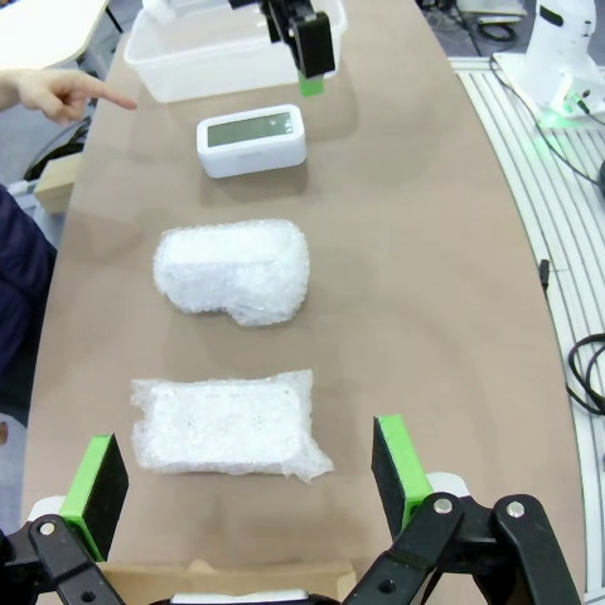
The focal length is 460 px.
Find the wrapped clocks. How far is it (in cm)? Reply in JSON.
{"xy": [228, 425], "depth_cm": 39.4}
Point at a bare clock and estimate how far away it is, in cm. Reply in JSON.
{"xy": [252, 136], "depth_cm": 54.5}
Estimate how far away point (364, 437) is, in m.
0.417
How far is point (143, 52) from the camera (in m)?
0.637
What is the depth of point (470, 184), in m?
0.512
